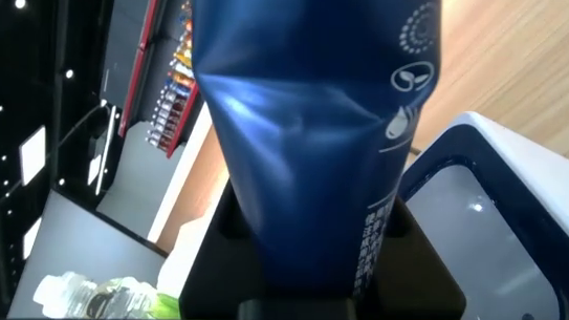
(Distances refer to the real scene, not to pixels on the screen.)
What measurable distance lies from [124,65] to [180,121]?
0.597 m

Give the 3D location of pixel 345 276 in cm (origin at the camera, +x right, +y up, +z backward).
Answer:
(1.2, -2.2, -6.8)

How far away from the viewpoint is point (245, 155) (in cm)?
5.6

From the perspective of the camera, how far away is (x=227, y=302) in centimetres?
6.8

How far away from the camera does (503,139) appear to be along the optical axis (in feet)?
0.406

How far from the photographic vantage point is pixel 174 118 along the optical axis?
223.1cm

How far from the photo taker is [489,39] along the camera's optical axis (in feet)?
0.892

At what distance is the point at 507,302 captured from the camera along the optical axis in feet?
0.335

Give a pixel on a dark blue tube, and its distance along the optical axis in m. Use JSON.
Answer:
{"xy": [309, 118], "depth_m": 0.051}

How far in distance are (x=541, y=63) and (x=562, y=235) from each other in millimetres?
171

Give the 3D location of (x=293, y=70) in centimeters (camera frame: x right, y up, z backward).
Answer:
(0.1, 1.3, -4.9)

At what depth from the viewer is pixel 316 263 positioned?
6.5cm

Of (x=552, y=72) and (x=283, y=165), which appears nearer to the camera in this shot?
(x=283, y=165)

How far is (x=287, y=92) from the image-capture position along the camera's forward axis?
0.050 meters

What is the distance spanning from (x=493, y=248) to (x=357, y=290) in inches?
2.59

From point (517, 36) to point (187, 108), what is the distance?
2.108 metres

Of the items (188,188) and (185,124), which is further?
(185,124)
